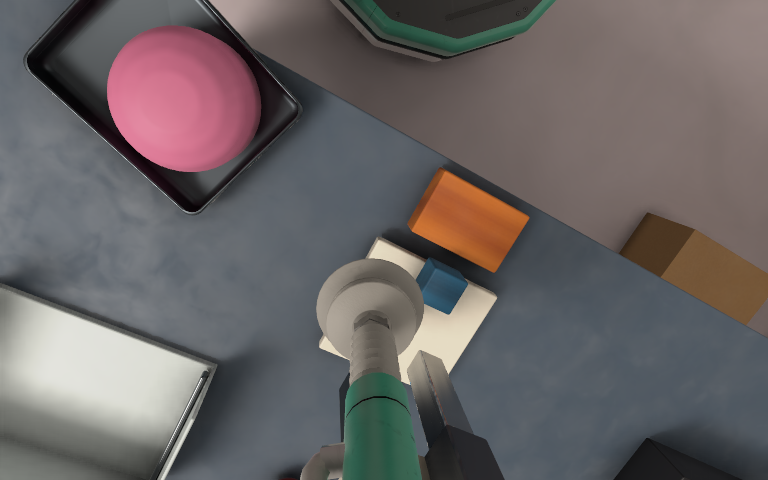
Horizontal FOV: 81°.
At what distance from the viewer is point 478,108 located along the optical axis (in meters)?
1.143

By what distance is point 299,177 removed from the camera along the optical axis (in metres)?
0.391

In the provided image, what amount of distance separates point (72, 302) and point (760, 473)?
2.637 ft

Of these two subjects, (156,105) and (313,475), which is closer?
(313,475)

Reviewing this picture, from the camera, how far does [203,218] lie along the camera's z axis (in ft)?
1.287

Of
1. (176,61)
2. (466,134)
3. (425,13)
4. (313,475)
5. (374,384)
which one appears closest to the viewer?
(313,475)

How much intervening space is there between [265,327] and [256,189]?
133 millimetres

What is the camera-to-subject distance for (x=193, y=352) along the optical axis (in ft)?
1.407

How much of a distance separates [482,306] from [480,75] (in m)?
0.849

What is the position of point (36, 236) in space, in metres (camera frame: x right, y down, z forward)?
(-0.294, -0.003, 0.381)

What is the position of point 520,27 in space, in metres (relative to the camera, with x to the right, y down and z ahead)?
(0.261, -0.406, 0.863)

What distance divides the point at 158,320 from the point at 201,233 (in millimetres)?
95

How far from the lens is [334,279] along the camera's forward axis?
0.597ft

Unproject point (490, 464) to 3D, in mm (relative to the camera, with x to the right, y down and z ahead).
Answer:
(59, 124, 248)

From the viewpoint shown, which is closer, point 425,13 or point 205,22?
point 205,22

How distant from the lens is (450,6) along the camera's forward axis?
32.87 inches

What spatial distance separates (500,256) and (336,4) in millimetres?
803

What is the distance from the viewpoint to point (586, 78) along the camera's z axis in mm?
1152

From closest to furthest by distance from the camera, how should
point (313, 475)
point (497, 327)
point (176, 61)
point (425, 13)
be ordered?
point (313, 475) < point (176, 61) < point (497, 327) < point (425, 13)

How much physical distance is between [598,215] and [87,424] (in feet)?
4.088

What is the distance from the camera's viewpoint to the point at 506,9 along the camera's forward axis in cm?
84.8

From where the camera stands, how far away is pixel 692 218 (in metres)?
1.307

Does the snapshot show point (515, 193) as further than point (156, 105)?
Yes
